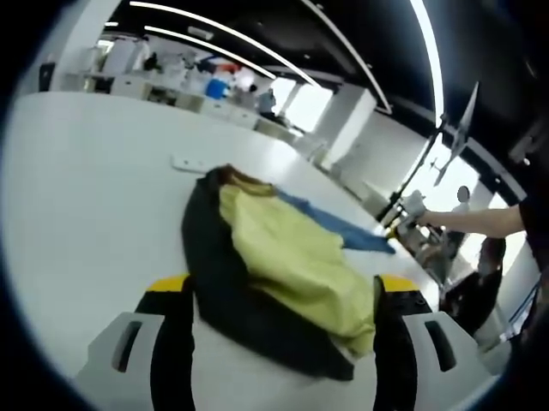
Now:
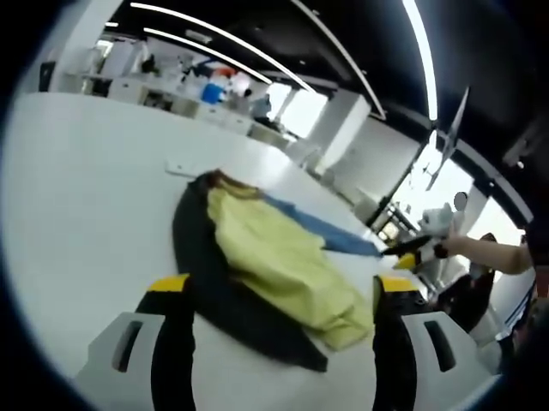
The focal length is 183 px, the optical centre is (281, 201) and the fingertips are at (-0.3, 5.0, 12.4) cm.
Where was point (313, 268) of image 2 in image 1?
[336, 270]
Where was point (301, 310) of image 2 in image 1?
[327, 316]
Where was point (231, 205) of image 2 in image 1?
[245, 203]
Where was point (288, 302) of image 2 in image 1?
[312, 308]
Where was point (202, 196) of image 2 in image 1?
[213, 193]
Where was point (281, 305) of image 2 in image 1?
[304, 311]
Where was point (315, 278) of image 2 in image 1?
[339, 281]
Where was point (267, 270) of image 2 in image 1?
[289, 274]
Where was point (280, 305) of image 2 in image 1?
[304, 312]
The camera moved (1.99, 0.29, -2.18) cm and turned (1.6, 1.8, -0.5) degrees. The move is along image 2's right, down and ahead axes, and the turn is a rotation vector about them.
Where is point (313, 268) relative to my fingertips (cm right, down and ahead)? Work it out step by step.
In image 1: (336, 270)
Lens distortion: too large to triangulate
Depth by eye ≈ 25.4 cm
Right of the camera ≈ 4.7 cm
Down from the camera ≈ 9.8 cm
From the fingertips = (right, down, depth) - fingertips = (4.7, 9.8, 25.4) - (-0.3, 5.0, 12.4) = (5.0, 4.8, 13.0) cm
Between the fingers? no
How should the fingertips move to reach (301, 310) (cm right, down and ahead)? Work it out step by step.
In image 1: (327, 316)
Lens distortion: too large to triangulate
Depth by eye ≈ 17.8 cm
Right of the camera ≈ 2.2 cm
Down from the camera ≈ 12.2 cm
From the fingertips = (right, down, depth) - fingertips = (2.2, 12.2, 17.8) - (-0.3, 5.0, 12.4) = (2.5, 7.2, 5.4) cm
Between the fingers? no
